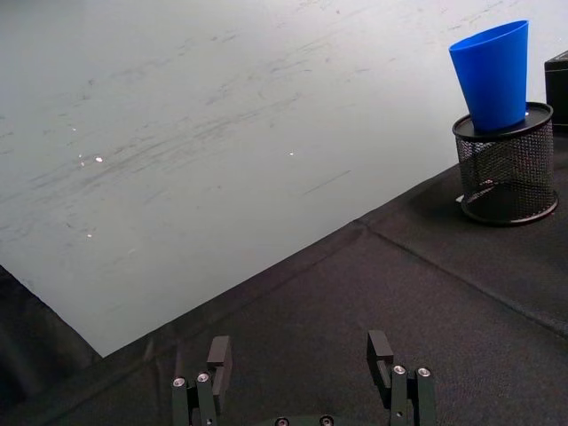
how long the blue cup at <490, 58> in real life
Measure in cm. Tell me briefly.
9.4 centimetres or so.
